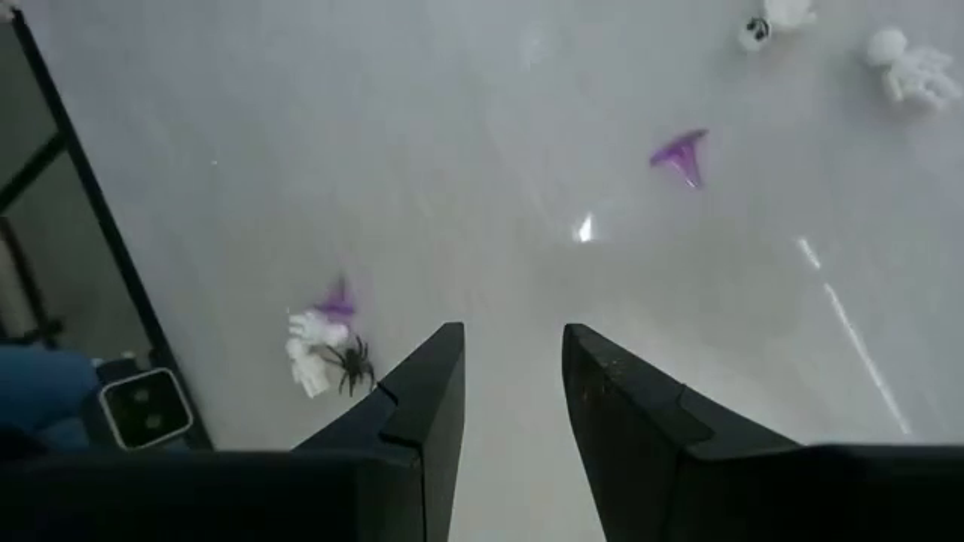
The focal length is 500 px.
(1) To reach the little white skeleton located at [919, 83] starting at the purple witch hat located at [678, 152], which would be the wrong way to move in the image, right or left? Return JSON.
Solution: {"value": "left"}
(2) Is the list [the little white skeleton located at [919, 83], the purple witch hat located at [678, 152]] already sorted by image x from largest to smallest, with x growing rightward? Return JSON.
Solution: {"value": "yes"}
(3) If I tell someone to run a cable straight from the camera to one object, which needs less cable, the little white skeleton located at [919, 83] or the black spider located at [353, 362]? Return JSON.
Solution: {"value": "the little white skeleton"}
